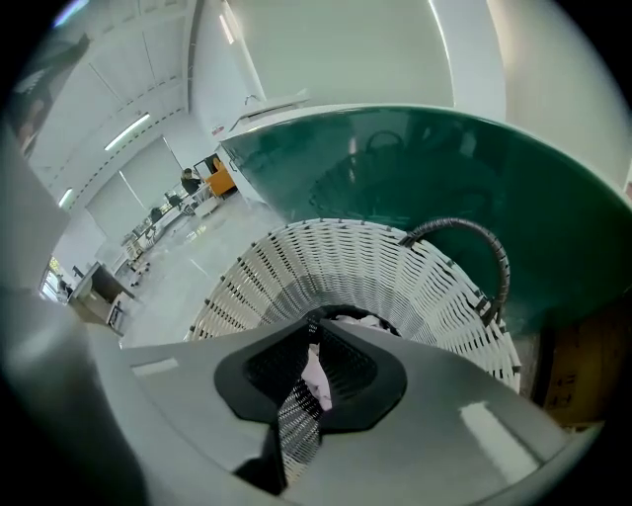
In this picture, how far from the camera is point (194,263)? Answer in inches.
Seen from the camera, point (194,263) lies at a depth of 47.1in.
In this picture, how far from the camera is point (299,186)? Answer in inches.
Seen from the camera, point (299,186) lies at a depth of 9.5in.
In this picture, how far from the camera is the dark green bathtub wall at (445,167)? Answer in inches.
Seen from the camera, the dark green bathtub wall at (445,167) lies at a depth of 4.0in.
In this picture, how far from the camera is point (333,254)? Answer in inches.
Seen from the camera, point (333,254) lies at a depth of 11.2in.
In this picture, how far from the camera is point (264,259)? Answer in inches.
Seen from the camera, point (264,259) lies at a depth of 11.3in.
